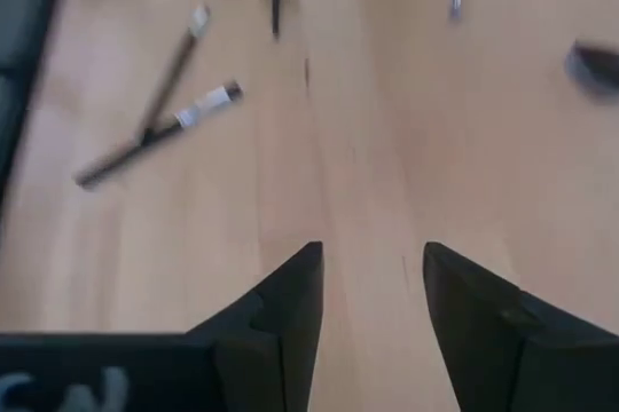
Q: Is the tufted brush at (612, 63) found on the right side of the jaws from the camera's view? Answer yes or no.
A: Yes
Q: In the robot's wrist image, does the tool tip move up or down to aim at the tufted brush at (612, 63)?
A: Up
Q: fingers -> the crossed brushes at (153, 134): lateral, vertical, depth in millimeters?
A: 147 millimetres left, 8 millimetres up, 180 millimetres forward
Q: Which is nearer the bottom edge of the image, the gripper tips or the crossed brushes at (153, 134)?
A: The gripper tips
